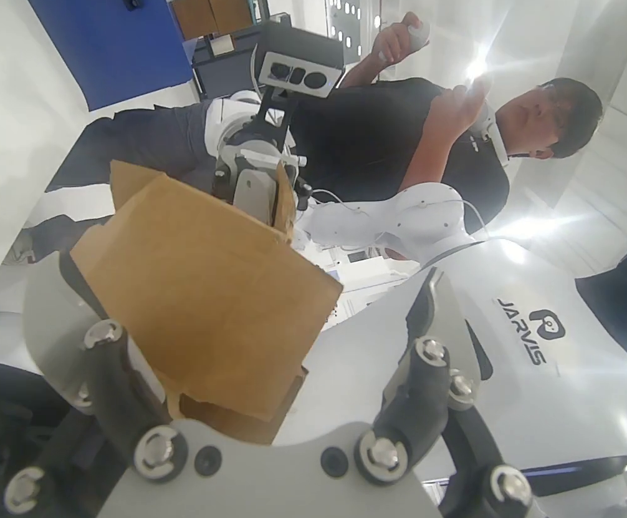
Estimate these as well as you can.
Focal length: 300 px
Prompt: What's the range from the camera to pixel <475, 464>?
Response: 7.3 cm

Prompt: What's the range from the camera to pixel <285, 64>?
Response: 21.7 cm

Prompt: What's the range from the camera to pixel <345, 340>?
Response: 43.3 cm

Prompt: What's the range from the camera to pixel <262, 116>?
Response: 29.2 cm

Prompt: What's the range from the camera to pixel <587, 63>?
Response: 394.8 cm

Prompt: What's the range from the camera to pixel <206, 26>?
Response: 62.3 cm

